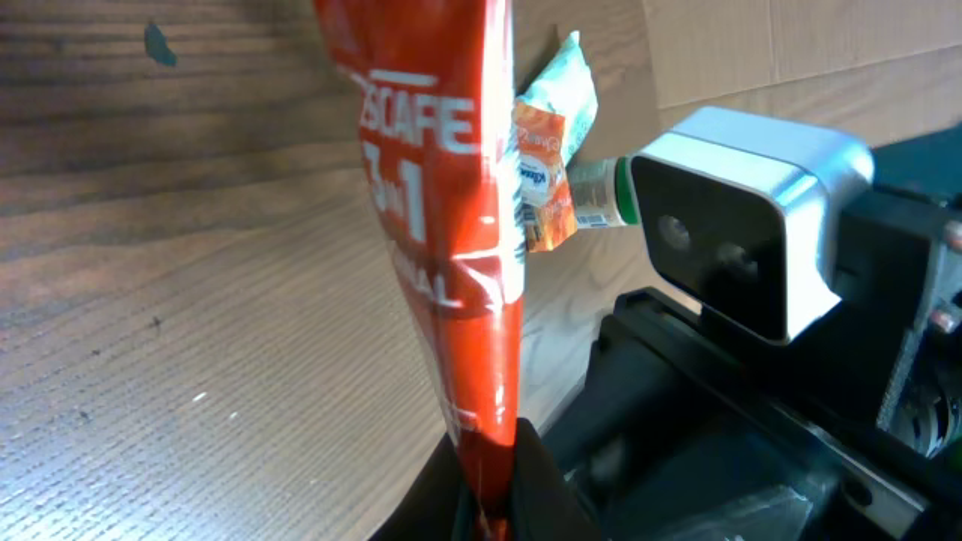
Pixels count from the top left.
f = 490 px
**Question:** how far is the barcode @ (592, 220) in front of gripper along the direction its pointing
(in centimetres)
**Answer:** 37.4

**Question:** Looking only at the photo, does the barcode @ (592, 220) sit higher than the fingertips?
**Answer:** yes

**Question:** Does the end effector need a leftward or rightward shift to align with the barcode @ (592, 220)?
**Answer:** right

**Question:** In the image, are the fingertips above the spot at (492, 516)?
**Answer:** yes

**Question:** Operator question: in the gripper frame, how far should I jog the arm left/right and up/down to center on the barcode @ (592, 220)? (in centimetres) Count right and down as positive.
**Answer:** [10.4, 9.1]

